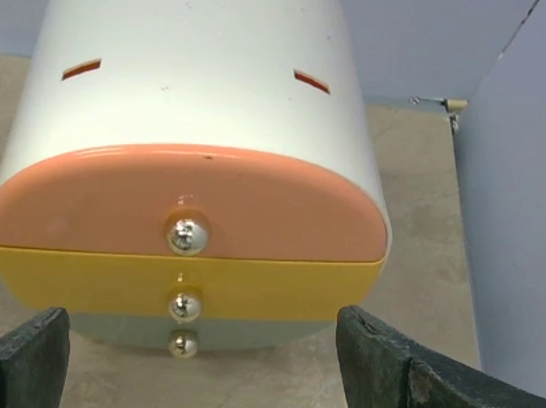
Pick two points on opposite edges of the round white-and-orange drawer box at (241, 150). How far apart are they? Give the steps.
Real span: about 18.8 cm
Edge pixels: (18, 114), (378, 173)
Span in pixels = sqrt((378 - 18)^2 + (173 - 114)^2) = 365 px
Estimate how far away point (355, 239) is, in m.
0.272
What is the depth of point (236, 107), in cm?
23.8
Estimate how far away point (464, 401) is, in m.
0.080
